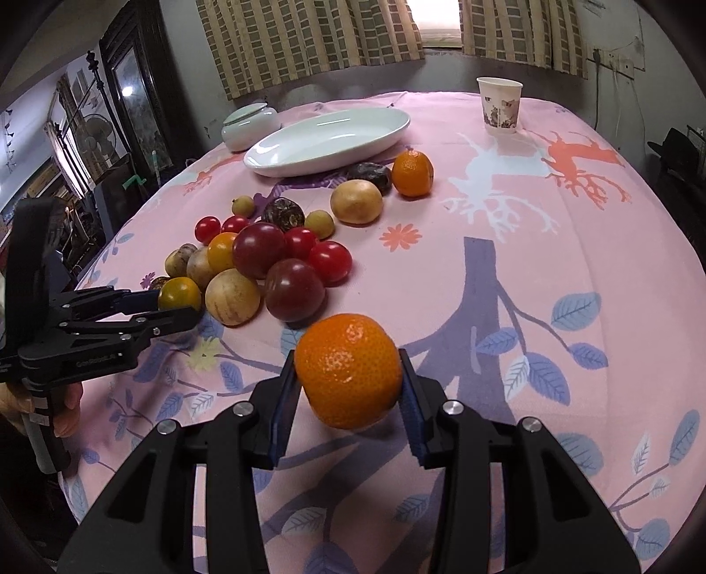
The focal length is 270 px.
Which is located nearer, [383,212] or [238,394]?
[238,394]

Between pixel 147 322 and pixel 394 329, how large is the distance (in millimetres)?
160

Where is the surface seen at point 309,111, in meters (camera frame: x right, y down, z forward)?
(-0.100, -0.446, 0.575)

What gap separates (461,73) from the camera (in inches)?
28.54

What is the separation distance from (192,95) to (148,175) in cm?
60.7

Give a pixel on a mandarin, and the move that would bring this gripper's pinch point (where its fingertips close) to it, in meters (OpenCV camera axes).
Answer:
(349, 370), offset (-0.001, -0.010, -0.044)

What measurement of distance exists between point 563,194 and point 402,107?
381 mm

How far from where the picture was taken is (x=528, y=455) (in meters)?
0.05

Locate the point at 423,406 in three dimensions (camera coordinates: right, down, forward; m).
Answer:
(0.023, 0.036, 0.076)

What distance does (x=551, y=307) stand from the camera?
0.14m

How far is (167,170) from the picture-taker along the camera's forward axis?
126.9 centimetres

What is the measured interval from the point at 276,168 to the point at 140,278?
223mm

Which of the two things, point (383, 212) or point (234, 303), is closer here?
point (234, 303)

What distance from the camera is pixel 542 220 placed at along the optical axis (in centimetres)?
18.0

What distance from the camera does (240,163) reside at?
44.6 cm

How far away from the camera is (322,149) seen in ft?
1.22

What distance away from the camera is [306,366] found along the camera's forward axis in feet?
0.30
